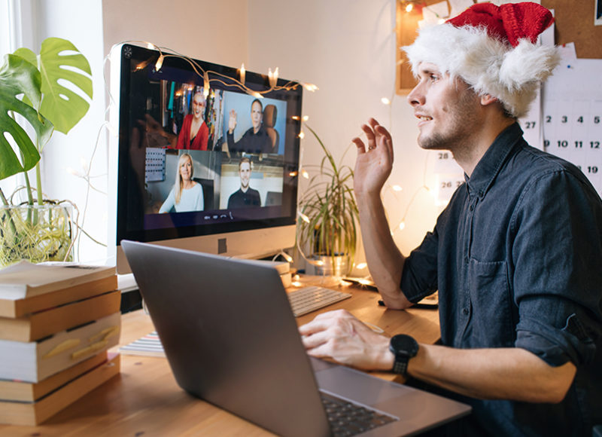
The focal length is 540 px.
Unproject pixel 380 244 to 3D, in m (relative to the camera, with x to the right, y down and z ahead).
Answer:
(0.22, 0.07, 1.48)

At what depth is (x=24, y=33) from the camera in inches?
63.1

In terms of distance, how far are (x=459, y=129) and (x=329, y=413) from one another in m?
0.78

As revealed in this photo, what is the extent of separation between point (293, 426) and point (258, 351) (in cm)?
10

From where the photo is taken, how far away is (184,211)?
129 cm

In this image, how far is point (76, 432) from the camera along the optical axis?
72 centimetres

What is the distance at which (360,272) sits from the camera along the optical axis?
2.03 metres

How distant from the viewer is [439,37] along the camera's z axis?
129 centimetres

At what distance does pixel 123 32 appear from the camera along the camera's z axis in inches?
65.9

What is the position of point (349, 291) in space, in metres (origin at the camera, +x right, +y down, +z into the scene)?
(0.14, 0.22, 1.59)

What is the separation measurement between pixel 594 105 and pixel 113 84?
1.39 metres

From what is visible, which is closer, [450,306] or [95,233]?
[450,306]

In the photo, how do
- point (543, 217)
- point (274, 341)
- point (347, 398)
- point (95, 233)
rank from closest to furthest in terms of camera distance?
1. point (274, 341)
2. point (347, 398)
3. point (543, 217)
4. point (95, 233)

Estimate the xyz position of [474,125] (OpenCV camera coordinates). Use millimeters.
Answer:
(401, -215, 1248)

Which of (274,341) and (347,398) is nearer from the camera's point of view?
(274,341)

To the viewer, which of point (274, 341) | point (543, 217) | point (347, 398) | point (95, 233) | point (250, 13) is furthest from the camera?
point (250, 13)

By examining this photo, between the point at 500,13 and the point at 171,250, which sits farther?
the point at 500,13

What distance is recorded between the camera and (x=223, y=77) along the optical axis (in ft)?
4.38

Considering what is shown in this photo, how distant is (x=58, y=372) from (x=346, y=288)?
98 centimetres

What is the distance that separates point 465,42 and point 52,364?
3.49 ft

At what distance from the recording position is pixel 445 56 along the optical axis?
1.26m

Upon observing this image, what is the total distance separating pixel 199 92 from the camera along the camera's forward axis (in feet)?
4.19

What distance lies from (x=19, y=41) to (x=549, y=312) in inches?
62.2
